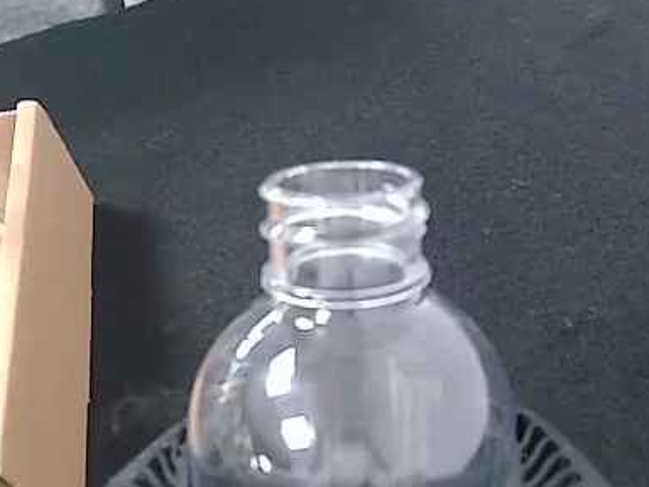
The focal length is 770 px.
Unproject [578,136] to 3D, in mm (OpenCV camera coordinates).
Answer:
(91, -38, 274)

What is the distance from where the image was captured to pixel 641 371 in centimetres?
21.5

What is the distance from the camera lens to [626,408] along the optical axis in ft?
0.685

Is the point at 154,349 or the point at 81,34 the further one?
the point at 81,34

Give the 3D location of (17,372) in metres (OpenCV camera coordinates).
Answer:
(-0.082, 0.035, 0.210)

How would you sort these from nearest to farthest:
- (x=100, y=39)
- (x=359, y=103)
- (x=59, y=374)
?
(x=59, y=374) → (x=359, y=103) → (x=100, y=39)

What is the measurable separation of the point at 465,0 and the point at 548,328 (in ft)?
0.543

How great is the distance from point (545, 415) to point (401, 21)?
19.1cm

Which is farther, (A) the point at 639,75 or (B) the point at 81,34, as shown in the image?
(B) the point at 81,34

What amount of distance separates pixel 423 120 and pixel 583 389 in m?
0.125

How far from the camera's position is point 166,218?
29.5cm

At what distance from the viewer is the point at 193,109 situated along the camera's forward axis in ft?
1.087

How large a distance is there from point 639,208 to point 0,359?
7.79 inches

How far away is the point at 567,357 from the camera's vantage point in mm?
222

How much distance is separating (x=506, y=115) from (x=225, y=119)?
11.4 cm

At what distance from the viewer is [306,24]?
1.145 feet

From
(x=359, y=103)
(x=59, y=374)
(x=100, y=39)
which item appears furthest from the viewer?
(x=100, y=39)

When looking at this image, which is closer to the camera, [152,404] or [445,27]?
[152,404]

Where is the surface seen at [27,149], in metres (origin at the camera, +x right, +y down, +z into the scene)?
(-0.096, -0.030, 0.258)

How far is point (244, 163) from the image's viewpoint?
0.997 ft

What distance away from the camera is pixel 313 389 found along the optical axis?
11.4 centimetres

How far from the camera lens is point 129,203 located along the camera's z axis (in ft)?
0.998

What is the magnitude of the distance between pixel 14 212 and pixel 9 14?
27.3cm
